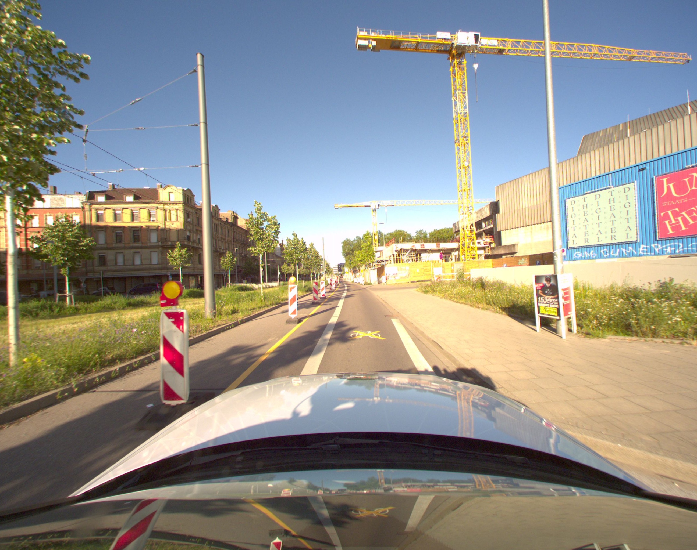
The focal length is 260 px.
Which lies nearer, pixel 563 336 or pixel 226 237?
pixel 563 336

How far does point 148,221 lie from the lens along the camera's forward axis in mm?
47318

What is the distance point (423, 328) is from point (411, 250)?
48286 millimetres

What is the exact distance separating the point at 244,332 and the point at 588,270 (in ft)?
40.7

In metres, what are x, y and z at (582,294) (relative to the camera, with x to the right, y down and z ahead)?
(6.77, 0.61, 7.72)

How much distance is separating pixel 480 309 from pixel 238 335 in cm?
805

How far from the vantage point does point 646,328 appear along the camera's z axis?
15.5 feet

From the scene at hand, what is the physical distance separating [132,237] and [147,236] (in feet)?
8.85

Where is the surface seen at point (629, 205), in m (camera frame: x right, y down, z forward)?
(20.44, -5.00, 19.33)

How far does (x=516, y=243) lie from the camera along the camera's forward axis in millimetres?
47392

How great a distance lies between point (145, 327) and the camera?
7880mm

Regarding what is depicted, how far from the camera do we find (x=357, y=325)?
26.8 feet

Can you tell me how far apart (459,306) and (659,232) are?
18956 millimetres

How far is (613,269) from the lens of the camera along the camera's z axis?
8.97m

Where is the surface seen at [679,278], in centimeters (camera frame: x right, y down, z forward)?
(899, 13, 719)

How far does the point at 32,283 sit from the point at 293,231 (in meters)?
53.5

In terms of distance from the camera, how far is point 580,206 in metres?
22.1

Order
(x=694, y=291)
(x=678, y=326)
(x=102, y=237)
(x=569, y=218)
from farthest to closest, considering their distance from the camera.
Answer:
(x=102, y=237) → (x=569, y=218) → (x=694, y=291) → (x=678, y=326)

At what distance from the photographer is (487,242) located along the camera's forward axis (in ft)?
181

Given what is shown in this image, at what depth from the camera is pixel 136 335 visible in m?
5.93

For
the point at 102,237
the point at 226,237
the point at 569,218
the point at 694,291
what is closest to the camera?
the point at 694,291

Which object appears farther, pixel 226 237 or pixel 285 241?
pixel 226 237
